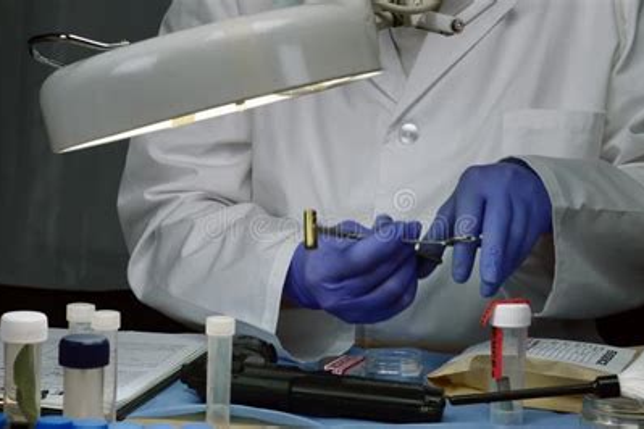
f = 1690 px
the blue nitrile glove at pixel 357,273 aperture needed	11 cm
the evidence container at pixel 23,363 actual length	8 cm
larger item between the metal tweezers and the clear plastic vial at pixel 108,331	the metal tweezers
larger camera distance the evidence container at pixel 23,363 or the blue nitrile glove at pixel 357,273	the blue nitrile glove
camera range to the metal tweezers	139 cm
